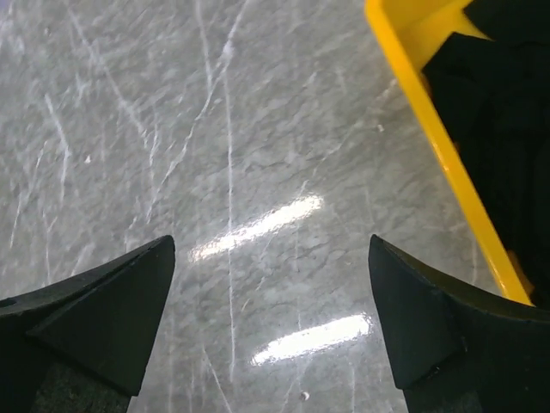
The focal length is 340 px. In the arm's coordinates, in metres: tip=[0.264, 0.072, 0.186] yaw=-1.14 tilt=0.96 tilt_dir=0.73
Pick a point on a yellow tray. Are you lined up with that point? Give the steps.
Yellow tray: pixel (430, 129)
Going straight down, the gripper lands at: (351, 229)
Offset right in the picture ≈ 0.067 m
Offset up in the picture ≈ 0.072 m
Picture right, in the arm's axes = (cos(yaw), sin(yaw)) = (cos(-1.14), sin(-1.14)) = (0.418, -0.909)
Picture up, in the arm's axes = (-sin(yaw), cos(yaw)) = (0.909, 0.418)
Move = offset right · picture right + offset up · picture up = 0.067 · (0.418, -0.909) + 0.072 · (0.909, 0.418) = (0.093, -0.031) m
New position = tip + move = (0.264, 0.072) + (0.093, -0.031) = (0.357, 0.041) m
Distance to move = √(0.093² + (-0.031)²) = 0.098 m
Lined up (within 0.02 m)? 0.098 ≥ 0.02, so no
